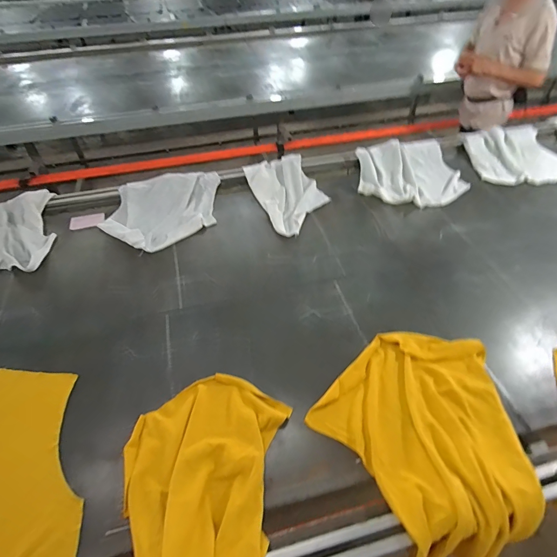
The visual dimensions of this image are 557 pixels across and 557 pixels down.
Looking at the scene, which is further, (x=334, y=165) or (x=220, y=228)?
(x=334, y=165)

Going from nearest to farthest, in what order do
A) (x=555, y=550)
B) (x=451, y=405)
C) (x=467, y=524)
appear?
(x=467, y=524)
(x=451, y=405)
(x=555, y=550)

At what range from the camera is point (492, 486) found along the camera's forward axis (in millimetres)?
635

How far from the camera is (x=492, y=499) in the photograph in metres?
0.622

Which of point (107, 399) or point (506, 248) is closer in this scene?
point (107, 399)

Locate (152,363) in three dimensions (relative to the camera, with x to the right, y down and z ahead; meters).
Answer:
(-0.318, 0.214, 0.881)

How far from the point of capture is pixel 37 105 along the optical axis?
7.257 feet

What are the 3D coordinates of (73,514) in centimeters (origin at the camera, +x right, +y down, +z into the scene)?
(-39.0, 44.8, 65.0)

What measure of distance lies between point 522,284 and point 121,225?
49.26 inches

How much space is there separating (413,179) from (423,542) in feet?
3.863

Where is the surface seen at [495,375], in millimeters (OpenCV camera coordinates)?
(525, 237, 861)

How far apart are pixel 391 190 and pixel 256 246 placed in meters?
0.578

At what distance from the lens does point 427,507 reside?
0.626 m

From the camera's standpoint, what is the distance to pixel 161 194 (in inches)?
52.67

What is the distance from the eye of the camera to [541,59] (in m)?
1.670

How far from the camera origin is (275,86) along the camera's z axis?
2.196m

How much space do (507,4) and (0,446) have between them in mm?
2580

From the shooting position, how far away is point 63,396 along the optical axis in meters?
0.819

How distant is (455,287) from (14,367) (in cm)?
119.3

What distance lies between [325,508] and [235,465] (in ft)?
0.625

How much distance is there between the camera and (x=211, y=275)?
107.3 centimetres

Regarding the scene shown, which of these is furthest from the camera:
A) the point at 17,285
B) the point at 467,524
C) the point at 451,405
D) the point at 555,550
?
the point at 555,550

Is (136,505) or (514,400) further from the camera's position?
(514,400)
